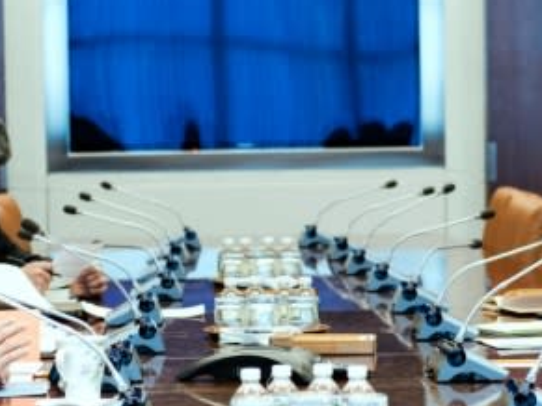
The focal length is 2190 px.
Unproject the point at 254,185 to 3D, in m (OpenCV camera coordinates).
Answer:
(-0.07, -0.08, 9.38)

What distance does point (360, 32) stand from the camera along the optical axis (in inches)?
374

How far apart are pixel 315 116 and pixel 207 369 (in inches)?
215

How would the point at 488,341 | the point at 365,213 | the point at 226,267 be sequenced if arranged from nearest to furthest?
the point at 488,341 → the point at 226,267 → the point at 365,213

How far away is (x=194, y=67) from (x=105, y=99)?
427mm

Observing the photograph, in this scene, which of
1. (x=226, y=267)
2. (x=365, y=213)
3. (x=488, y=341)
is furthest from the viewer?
(x=365, y=213)

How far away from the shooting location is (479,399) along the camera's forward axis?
12.5 feet

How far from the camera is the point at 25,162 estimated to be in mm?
9299

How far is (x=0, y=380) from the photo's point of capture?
4.17 metres

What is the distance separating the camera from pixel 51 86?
30.7 ft

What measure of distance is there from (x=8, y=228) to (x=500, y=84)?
2355 mm

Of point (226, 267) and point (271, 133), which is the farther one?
point (271, 133)

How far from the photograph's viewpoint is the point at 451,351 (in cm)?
411

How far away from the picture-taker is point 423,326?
4.86 metres

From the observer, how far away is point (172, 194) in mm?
9361

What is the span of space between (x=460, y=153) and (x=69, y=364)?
551 cm

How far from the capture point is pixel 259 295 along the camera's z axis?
202 inches

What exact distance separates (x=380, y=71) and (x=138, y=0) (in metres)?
1.09

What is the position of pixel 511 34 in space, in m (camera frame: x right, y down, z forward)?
(1.01, -0.71, 9.17)

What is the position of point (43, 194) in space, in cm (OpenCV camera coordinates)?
(-96, -4, 929)

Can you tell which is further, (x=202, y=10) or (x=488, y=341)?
(x=202, y=10)

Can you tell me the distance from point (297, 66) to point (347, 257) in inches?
99.4

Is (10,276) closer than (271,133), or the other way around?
(10,276)
